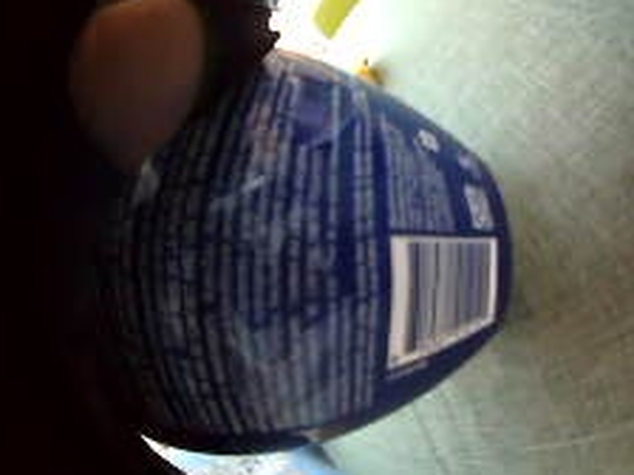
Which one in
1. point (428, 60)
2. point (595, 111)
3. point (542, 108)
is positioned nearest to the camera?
point (595, 111)

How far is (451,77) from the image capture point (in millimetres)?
111

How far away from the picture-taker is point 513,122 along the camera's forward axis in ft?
0.23

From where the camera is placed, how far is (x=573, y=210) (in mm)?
47

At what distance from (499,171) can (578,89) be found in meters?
0.06

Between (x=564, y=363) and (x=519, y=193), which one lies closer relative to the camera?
(x=564, y=363)

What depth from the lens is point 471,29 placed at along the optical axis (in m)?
0.09

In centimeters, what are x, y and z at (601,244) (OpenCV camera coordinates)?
(9.4, 0.9, 3.6)

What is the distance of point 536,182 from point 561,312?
2.24 inches

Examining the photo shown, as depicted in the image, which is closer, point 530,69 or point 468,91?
point 530,69

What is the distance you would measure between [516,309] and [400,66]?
22.9 centimetres

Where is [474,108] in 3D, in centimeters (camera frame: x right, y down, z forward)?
(8.4, -7.3, 9.5)

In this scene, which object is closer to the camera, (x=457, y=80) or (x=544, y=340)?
(x=544, y=340)

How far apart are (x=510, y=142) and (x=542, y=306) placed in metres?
0.08

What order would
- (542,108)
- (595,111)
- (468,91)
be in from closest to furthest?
1. (595,111)
2. (542,108)
3. (468,91)

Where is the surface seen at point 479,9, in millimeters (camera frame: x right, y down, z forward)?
(102, -170, 80)

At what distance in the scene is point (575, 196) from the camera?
0.150 feet

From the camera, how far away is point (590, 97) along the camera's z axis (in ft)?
0.10

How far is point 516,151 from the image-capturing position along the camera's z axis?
0.07 metres

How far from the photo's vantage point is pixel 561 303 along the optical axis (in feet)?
0.16

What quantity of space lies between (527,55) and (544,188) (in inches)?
3.11

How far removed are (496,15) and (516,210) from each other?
14.2 centimetres

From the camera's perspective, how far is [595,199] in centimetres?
3.8
